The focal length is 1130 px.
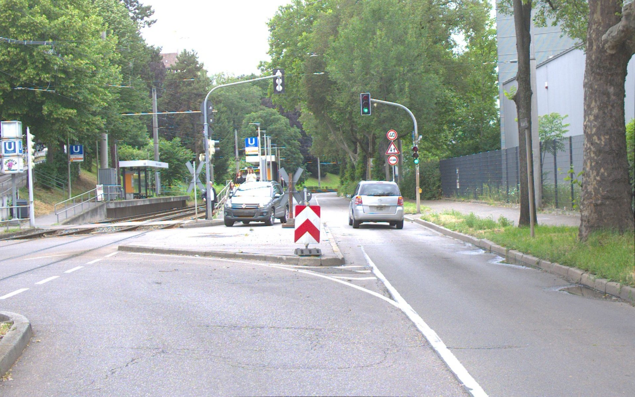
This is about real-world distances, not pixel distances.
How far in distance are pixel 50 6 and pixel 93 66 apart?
403cm

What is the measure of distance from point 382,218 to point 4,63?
1075 inches

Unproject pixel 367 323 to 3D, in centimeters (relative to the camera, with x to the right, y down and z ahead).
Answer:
(58, 144, 1277)

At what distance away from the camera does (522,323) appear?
1272cm

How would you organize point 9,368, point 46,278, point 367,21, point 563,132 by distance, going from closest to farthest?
point 9,368, point 46,278, point 563,132, point 367,21

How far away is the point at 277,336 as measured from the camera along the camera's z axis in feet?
37.3

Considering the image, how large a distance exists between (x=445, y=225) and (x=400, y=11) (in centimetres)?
3261

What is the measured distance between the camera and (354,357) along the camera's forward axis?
32.9 ft

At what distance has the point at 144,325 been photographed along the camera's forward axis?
12.1 metres

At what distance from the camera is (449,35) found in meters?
72.4

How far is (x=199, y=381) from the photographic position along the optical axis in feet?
28.8

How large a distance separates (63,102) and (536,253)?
4039 centimetres

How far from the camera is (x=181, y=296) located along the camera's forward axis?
15470mm

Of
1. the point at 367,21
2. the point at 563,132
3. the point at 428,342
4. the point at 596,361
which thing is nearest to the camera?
the point at 596,361

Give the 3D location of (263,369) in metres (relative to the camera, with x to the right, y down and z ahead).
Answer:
(-0.42, 1.43, 9.30)

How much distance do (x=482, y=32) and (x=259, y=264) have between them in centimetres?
5980

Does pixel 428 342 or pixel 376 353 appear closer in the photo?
pixel 376 353

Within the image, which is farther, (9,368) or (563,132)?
(563,132)

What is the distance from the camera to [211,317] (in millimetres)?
12930

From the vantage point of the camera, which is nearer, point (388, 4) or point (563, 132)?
point (563, 132)

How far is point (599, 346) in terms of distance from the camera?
35.6 ft

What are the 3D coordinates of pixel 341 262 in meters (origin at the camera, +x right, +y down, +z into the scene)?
(0.49, 1.26, 21.31)

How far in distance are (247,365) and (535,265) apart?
13.5m
